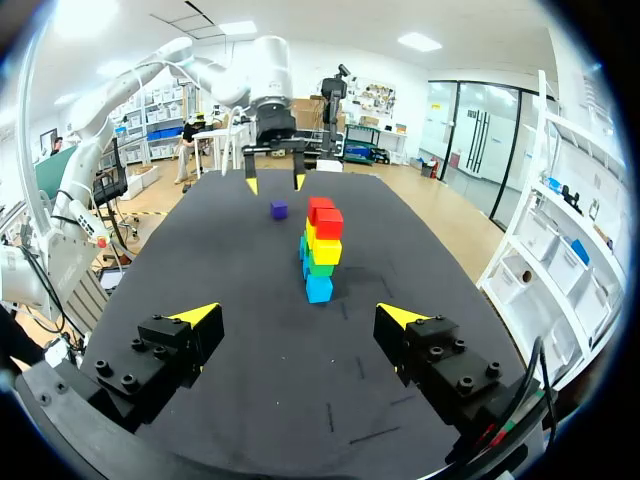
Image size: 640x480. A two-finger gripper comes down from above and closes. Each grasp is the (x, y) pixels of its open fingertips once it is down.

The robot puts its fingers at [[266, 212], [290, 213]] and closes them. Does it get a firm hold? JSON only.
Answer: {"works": true}

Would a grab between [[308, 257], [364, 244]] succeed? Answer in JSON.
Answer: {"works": false, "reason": "slips"}

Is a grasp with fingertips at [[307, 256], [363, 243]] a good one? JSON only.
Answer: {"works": false, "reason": "slips"}

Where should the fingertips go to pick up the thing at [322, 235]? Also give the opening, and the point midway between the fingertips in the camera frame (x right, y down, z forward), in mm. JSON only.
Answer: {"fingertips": [[305, 233], [345, 234]], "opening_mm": 53, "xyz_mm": [26, 2, 276]}

